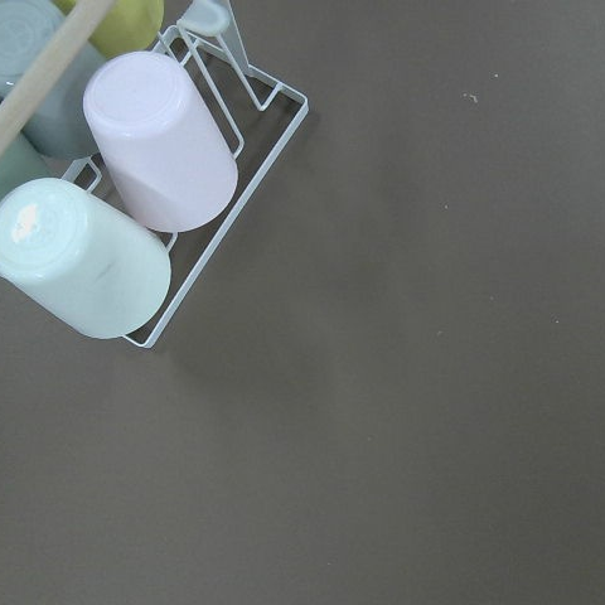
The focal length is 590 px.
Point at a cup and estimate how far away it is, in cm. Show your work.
Pixel: (169, 160)
Edges: (120, 57), (200, 225)
Apparent size = sqrt((200 - 120)^2 + (225 - 57)^2) = 186 px
Physical size: about 10.1 cm
Distance = focal length * physical size / apparent size = 590 * 10.1 / 186 = 32.0 cm
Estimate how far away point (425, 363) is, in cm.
42.2
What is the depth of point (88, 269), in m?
0.294
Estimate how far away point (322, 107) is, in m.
0.463
